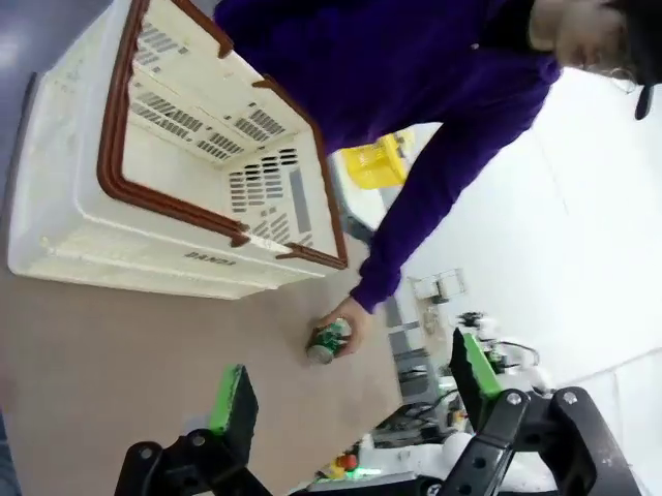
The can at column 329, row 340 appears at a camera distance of 74.4 centimetres.
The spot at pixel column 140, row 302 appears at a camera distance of 41.9 centimetres.
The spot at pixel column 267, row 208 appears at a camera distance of 59.3 centimetres.
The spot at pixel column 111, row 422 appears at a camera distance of 32.3 centimetres.
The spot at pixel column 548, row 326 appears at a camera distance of 366.0 centimetres.
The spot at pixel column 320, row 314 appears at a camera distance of 85.5 centimetres.
